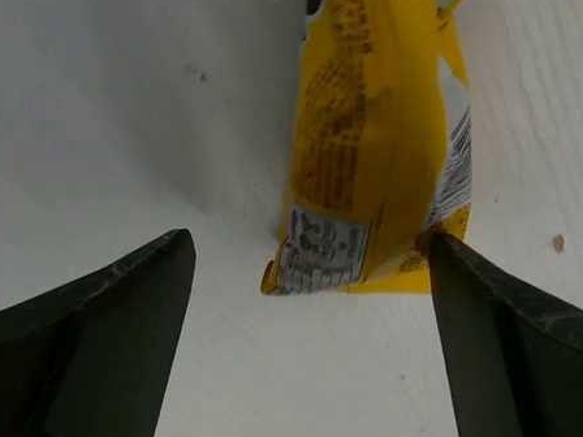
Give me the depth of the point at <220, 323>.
7.7in.
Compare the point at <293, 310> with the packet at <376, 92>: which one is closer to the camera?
The packet at <376, 92>.
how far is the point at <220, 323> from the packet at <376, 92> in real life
4.8in.
